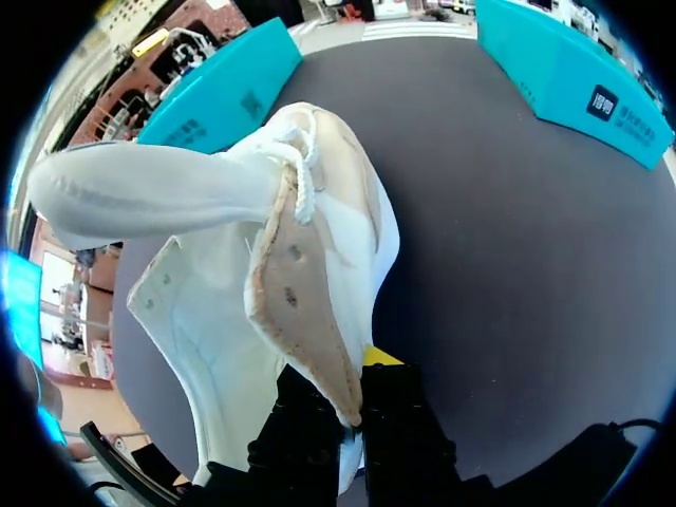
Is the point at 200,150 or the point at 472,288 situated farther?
the point at 200,150

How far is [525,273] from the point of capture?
143 mm

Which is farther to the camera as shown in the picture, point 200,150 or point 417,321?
point 200,150

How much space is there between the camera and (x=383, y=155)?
0.684 feet

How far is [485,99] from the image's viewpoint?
0.643 ft

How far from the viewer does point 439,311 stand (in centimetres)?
15.7

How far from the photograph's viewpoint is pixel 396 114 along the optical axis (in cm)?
22.2

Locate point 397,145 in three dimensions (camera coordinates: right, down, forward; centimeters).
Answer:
(4.7, -12.0, 20.8)

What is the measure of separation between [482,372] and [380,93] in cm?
33.7

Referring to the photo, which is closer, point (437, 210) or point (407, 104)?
point (437, 210)

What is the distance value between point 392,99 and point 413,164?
4.73 inches

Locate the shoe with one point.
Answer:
(264, 244)

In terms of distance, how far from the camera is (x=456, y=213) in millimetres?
173

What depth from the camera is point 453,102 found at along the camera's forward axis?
0.206 metres

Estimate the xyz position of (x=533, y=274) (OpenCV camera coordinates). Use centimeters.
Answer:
(15.1, 1.2, 14.0)

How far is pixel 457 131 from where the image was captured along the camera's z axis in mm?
194

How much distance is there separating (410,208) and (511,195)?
0.101 meters

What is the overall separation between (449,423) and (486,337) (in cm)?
7.5
